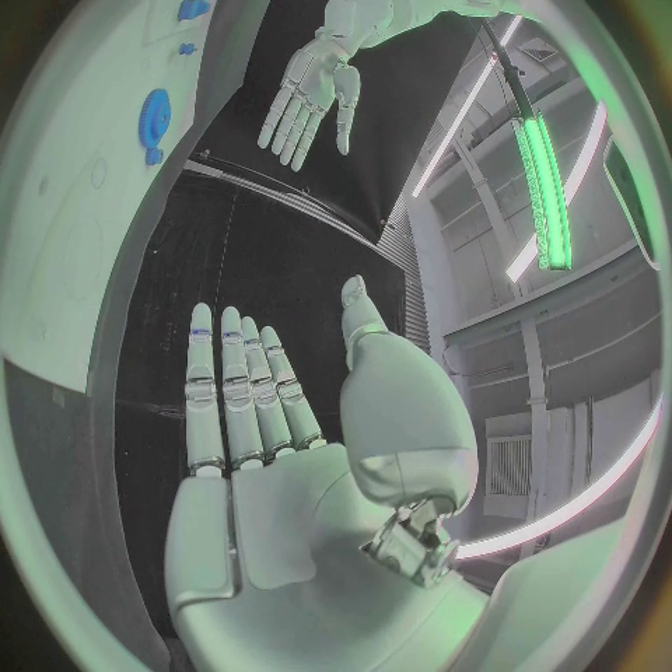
camera to pixel 482,258 distance pls
Use m. Reply in plain English.
1.99 meters or so.
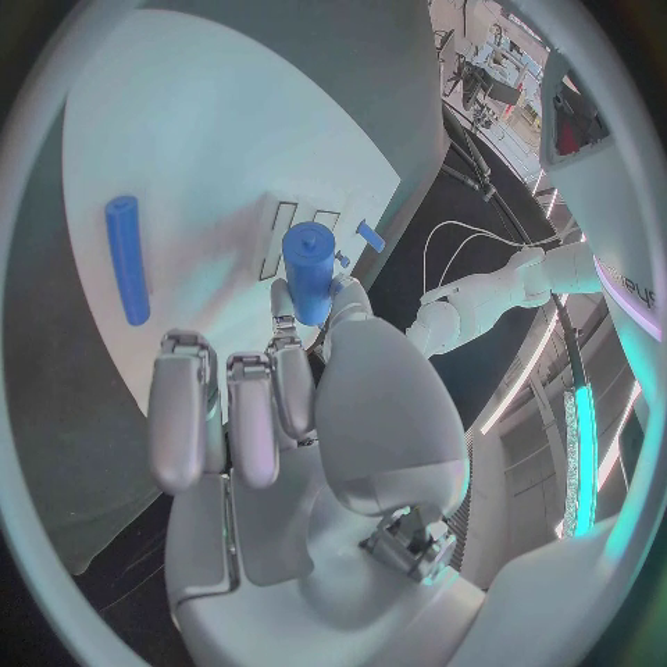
camera to pixel 421,178 distance pls
Use m. Reply in plain English.
0.38 meters or so.
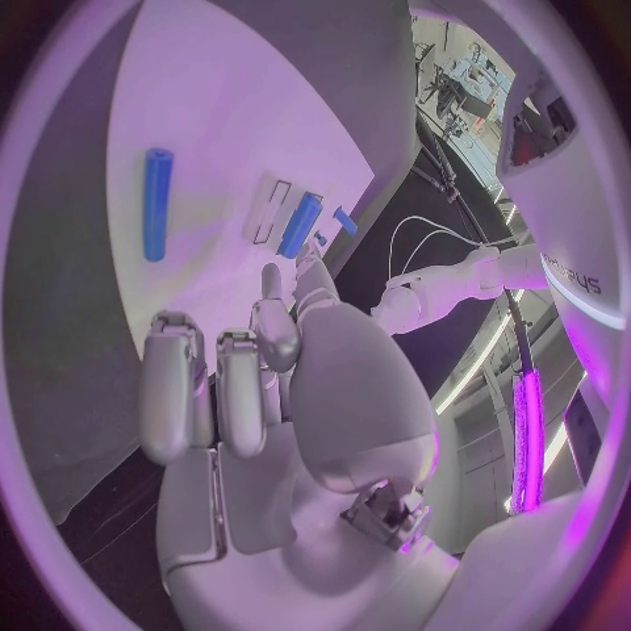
camera to pixel 392,186 distance pls
Use m. Reply in plain English.
0.49 meters or so.
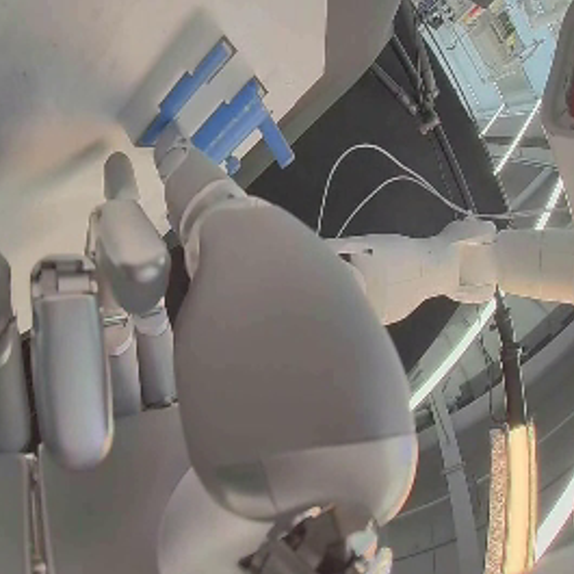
camera to pixel 61,159 distance pls
Use m. Reply in plain English.
0.08 meters or so.
